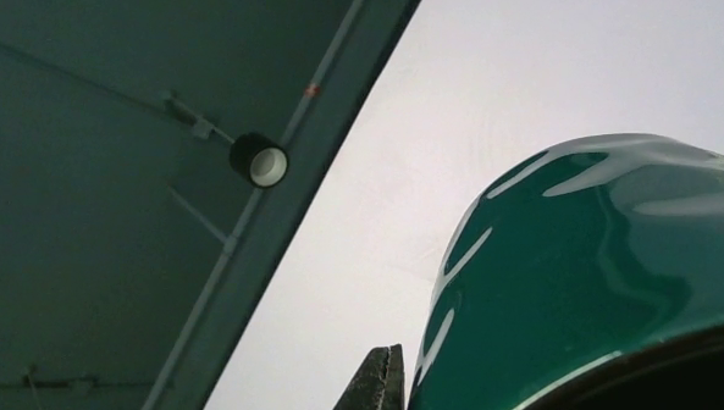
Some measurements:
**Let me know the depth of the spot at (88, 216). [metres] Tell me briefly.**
The depth of the spot at (88, 216) is 2.41 m.

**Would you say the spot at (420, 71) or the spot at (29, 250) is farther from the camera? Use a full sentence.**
Of the spot at (420, 71) and the spot at (29, 250), the more distant from the viewpoint is the spot at (29, 250).

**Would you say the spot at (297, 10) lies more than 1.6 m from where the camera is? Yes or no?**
yes

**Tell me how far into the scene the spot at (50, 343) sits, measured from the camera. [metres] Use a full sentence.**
As far as I can tell, the spot at (50, 343) is 2.54 m from the camera.

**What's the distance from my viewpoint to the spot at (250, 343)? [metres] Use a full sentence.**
The z-distance from the camera to the spot at (250, 343) is 0.75 m.

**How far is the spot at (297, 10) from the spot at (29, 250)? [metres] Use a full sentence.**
Between the spot at (297, 10) and the spot at (29, 250), the distance is 1.54 m.

